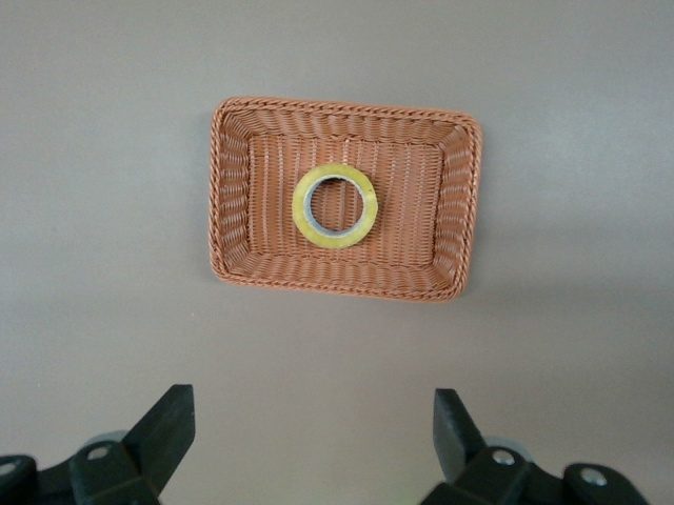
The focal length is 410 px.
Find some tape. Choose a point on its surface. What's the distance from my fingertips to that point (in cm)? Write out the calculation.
Where the fingertips would meet: pixel (314, 411), depth ≈ 16.4 cm
Tape: pixel (329, 239), depth ≈ 54.8 cm
Ahead = object depth − fingertip depth = 54.8 − 16.4 = 38.4 cm
Right of the fingertips ≈ -0.5 cm
Down from the fingertips ≈ -8.6 cm
Distance = √(ahead² + right² + down²) = √(38.4² + (-0.5)² + (-8.6)²) = 39.4 cm
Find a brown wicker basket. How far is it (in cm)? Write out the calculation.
Position in the image: (417, 155)
Opposite edges: (210, 189), (475, 208)
Span in the image = √((475 − 210)² + (208 − 189)²) = 266 px
Actual span ≈ 34.5 cm
Distance from the camera = focal length × actual span ÷ span in the image = 410 × 34.5 ÷ 266 = 53.2 cm
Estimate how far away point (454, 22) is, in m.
0.544
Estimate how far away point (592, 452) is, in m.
0.618
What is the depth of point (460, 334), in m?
0.605
